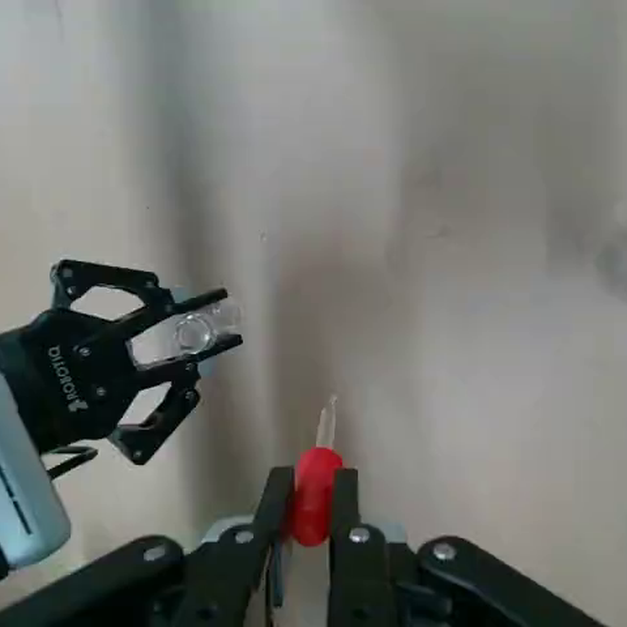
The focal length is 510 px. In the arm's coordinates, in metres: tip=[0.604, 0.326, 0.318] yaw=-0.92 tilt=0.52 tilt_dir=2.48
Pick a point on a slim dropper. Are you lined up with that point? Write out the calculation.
Slim dropper: at (312, 503)
Where the gripper would land: (517, 300)
Error right in the picture ≈ 0.006 m (measured parallel to the ground, though from here the point appears left of the landing spot)
Error up in the picture ≈ 0.005 m (measured parallel to the ground, though from here the point appears below the landing spot)
Picture right, in the arm's axes = (cos(yaw), sin(yaw)) = (cos(-0.92), sin(-0.92)) = (0.606, -0.796)
Picture up, in the arm's axes = (-sin(yaw), cos(yaw)) = (0.796, 0.606)
Move = error right × picture right + error up × picture up = 0.006 × (0.606, -0.796) + 0.005 × (0.796, 0.606) = (0.008, -0.002) m
New position = tip + move = (0.604, 0.326) + (0.008, -0.002) = (0.612, 0.324) m
Length of the move = √(0.008² + (-0.002)²) = 0.008 m
Lined up (within 0.02 m)? 0.008 < 0.02, so yes
